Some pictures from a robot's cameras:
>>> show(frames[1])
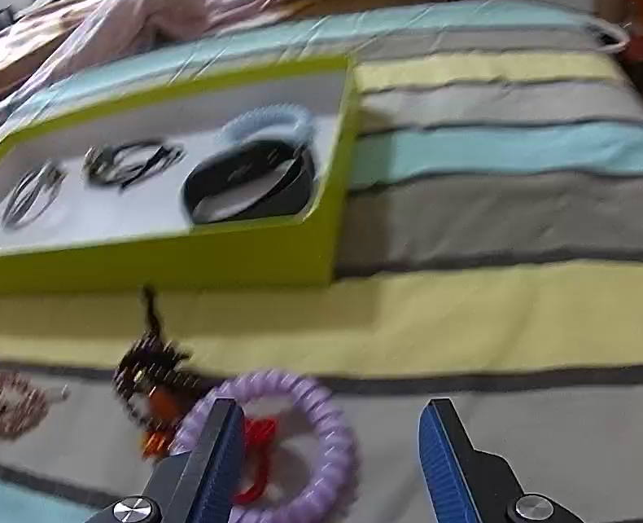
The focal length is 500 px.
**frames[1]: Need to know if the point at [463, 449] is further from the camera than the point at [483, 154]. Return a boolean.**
false

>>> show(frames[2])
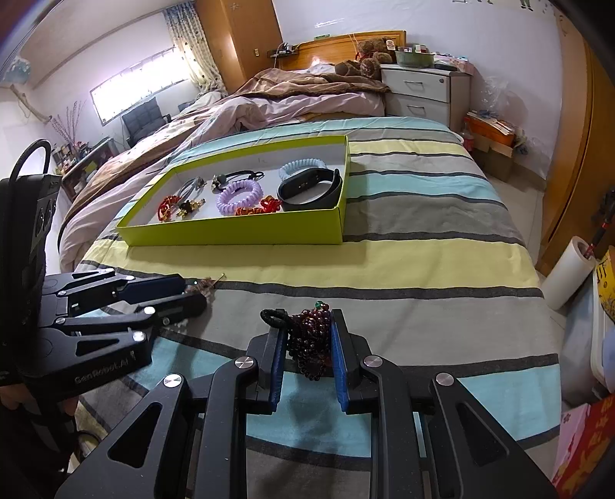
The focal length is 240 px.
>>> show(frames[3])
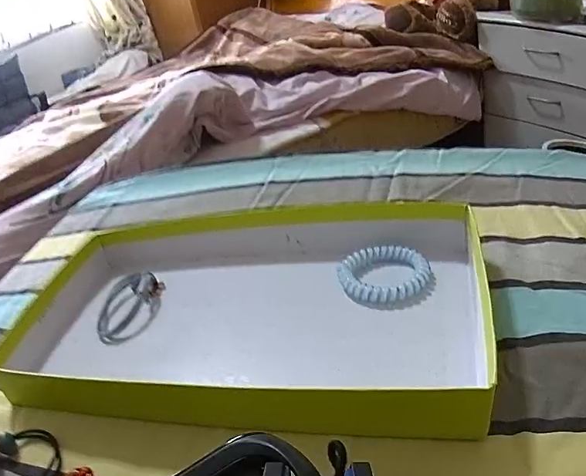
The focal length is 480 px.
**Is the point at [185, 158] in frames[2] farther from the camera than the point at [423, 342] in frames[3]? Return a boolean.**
true

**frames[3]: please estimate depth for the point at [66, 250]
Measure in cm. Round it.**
roughly 43 cm

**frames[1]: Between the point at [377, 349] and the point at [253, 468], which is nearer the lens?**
the point at [253, 468]

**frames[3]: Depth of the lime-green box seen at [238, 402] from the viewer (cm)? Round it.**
roughly 19 cm

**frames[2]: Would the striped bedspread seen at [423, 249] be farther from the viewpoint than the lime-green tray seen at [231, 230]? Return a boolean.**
false

